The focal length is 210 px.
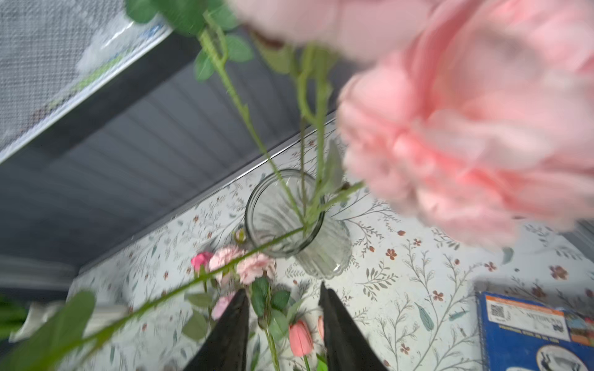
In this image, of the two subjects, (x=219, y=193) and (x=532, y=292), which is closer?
(x=532, y=292)

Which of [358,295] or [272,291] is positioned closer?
[358,295]

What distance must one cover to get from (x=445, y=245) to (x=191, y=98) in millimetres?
517

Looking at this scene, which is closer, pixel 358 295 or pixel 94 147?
pixel 358 295

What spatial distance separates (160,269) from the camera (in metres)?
0.558

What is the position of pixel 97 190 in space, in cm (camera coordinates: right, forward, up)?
(-45.3, 49.5, -2.0)

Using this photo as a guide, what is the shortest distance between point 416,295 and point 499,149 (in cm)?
36.3

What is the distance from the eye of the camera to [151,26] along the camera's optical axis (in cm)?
23.4

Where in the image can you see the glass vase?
(289, 221)

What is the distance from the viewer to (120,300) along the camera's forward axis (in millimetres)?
564

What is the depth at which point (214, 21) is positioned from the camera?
0.190 meters

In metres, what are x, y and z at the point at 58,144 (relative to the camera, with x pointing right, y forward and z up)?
(-0.435, 0.394, 0.067)

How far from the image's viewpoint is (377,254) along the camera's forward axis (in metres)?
0.369

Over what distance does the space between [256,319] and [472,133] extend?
0.453m

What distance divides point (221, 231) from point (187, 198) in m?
0.167

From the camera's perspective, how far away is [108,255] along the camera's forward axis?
0.670m

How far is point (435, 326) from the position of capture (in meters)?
0.301

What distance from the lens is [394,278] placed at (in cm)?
34.4
